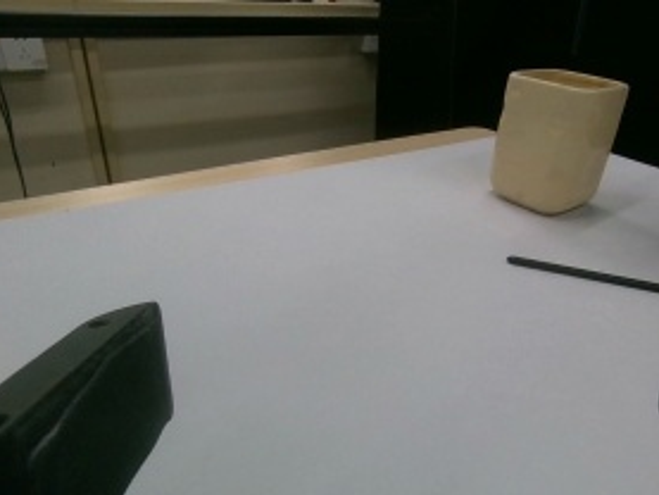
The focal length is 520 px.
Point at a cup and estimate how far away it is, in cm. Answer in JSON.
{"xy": [557, 139], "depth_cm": 42.6}
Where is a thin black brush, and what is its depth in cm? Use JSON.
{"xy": [610, 277], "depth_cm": 37.0}
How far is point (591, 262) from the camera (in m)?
0.392
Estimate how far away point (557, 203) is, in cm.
45.4
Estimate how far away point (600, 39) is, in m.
0.981
